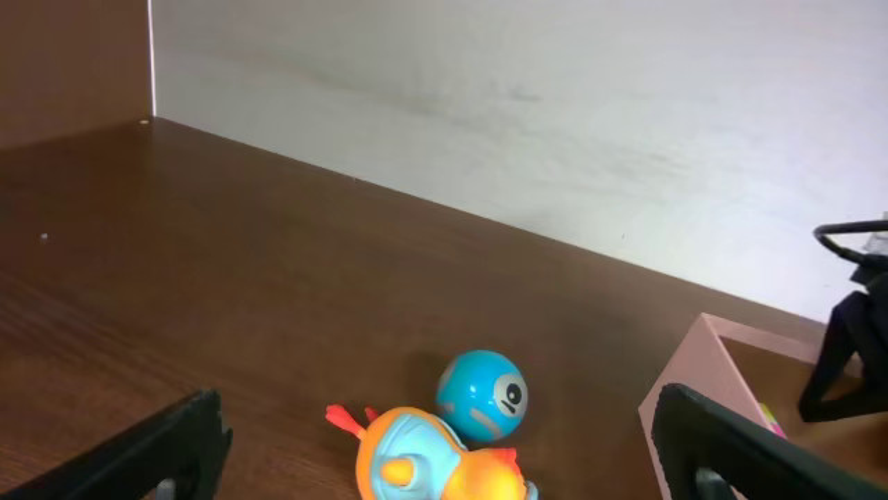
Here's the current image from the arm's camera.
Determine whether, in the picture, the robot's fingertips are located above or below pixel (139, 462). above
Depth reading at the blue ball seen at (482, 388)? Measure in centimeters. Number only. 27.2
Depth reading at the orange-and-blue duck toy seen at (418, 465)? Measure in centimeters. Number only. 22.0
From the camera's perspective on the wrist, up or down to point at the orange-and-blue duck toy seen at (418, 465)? down
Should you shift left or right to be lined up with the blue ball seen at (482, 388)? right
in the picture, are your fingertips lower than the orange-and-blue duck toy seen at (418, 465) no
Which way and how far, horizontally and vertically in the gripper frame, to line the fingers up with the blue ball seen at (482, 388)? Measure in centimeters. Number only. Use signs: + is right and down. 2.2, 12.1
